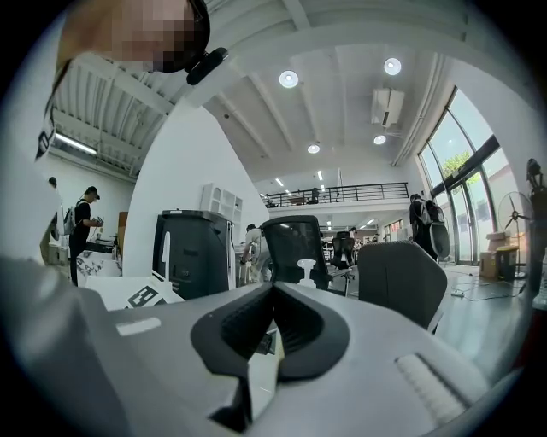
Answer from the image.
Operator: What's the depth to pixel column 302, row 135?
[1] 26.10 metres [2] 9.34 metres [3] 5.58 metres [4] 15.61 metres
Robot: [3] 5.58 metres
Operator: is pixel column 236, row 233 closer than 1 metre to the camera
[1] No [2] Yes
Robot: [1] No
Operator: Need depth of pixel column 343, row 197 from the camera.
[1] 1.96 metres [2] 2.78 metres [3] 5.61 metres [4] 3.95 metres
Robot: [3] 5.61 metres
